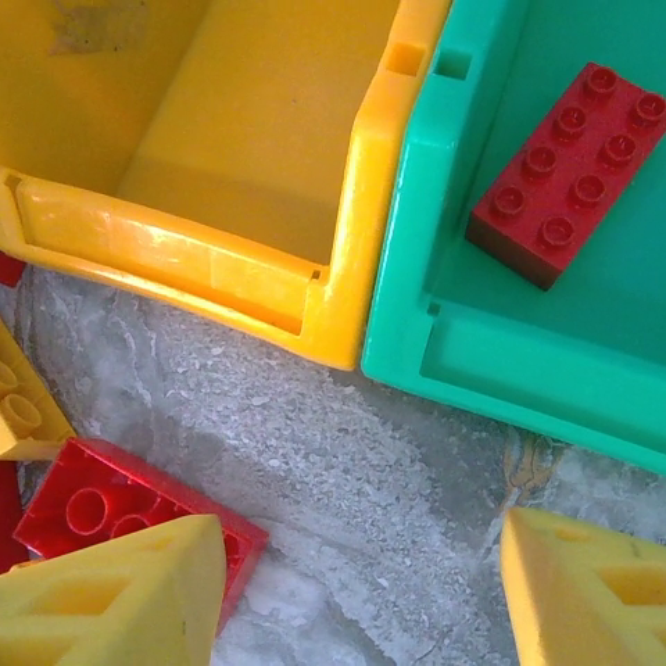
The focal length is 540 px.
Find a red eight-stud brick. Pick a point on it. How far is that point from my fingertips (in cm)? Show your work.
Where the fingertips would meet: at (363, 538), depth ≈ 9.3 cm
Red eight-stud brick: at (573, 175), depth ≈ 15.7 cm
Forward = object depth - fingertip depth = 15.7 - 9.3 = 6.4 cm
Right of the fingertips ≈ 6.2 cm
Down from the fingertips ≈ -8.2 cm
Total distance = sqrt(forward^2 + right^2 + down^2) = sqrt(6.4^2 + 6.2^2 + (-8.2)^2) = 12.1 cm
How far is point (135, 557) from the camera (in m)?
0.074
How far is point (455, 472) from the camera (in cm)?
16.4
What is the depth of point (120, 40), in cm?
17.5
